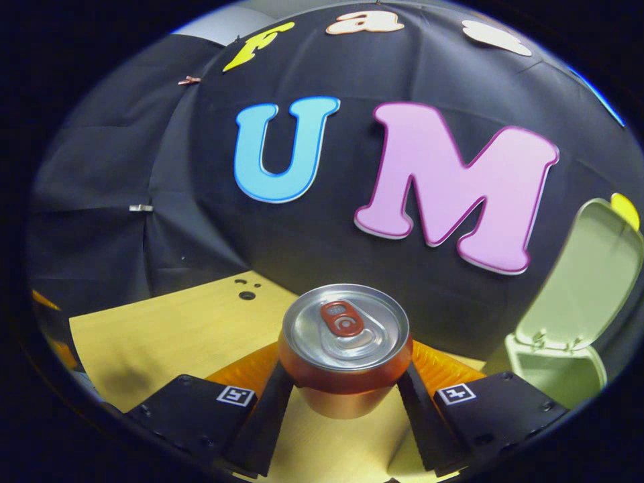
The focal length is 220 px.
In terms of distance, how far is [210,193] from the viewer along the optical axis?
65.6 centimetres

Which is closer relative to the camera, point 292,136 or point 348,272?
point 292,136

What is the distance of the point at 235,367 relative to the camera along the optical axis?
9.1cm

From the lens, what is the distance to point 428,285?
40.4cm

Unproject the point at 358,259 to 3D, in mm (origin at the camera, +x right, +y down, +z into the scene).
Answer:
(82, 47, 480)

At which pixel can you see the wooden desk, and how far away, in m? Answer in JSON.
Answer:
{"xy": [181, 335], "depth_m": 0.382}

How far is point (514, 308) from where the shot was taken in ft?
0.957

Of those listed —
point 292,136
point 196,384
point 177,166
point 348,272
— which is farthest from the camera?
point 177,166

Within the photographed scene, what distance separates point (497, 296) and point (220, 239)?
2.843ft

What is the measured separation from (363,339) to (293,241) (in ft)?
1.615

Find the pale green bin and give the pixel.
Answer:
[560, 372]

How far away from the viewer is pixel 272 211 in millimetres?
547

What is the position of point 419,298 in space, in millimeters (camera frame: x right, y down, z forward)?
(214, 144, 426)

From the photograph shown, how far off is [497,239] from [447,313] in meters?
0.220

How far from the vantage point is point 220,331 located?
1.491 feet

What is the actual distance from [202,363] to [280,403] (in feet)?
1.322

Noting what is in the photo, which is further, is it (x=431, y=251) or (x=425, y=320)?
(x=425, y=320)

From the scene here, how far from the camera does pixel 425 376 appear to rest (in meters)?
0.076

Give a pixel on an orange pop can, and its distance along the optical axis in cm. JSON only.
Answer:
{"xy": [345, 352], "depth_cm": 7.8}

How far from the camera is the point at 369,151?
0.378 meters
